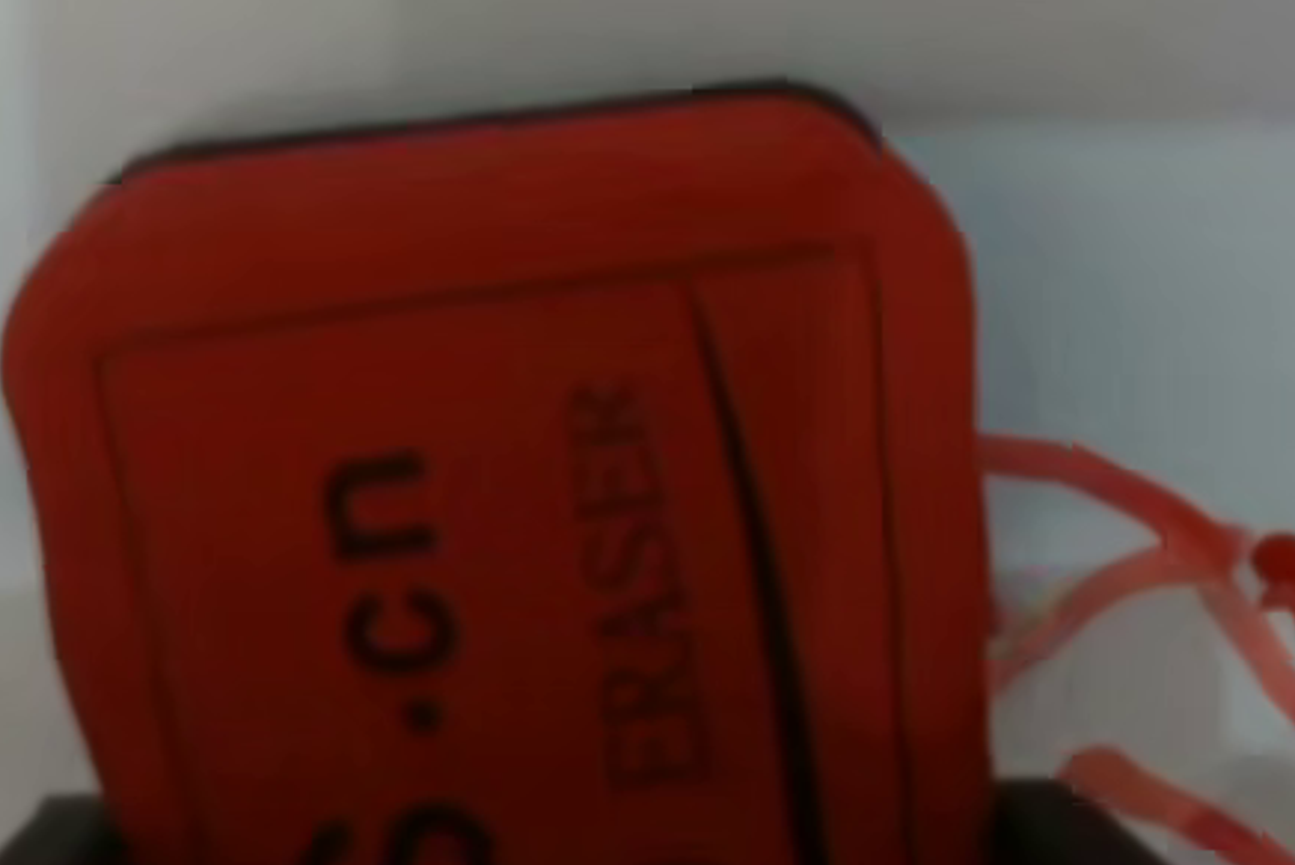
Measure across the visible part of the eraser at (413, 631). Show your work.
Physical span ≈ 5.6 cm
Edge pixels: (57, 648), (989, 606)
Apparent span = sqrt((989 - 57)^2 + (648 - 606)^2) = 933 px
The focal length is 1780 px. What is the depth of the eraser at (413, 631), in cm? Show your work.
Distance from the camera = focal length * physical span / apparent span = 1780 * 5.6 / 933 = 10.7 cm
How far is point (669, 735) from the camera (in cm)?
10.8
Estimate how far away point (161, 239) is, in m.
0.103
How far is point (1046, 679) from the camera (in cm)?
13.9
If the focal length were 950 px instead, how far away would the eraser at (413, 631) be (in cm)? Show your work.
Distance from the camera = focal length * physical span / apparent span = 950 * 5.6 / 933 = 5.7 cm
